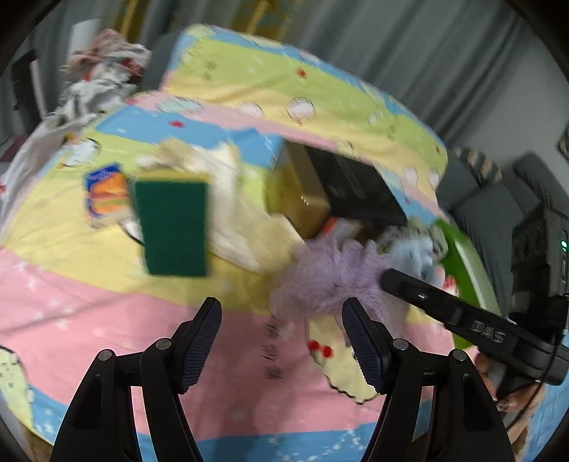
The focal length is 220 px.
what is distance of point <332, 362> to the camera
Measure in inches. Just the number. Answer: 7.4
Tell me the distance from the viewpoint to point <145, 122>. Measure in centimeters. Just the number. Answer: 29.3
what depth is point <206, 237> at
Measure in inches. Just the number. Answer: 6.4
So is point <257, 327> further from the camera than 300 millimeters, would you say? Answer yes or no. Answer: no
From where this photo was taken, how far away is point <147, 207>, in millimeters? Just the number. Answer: 135
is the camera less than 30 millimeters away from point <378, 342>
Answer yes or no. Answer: no
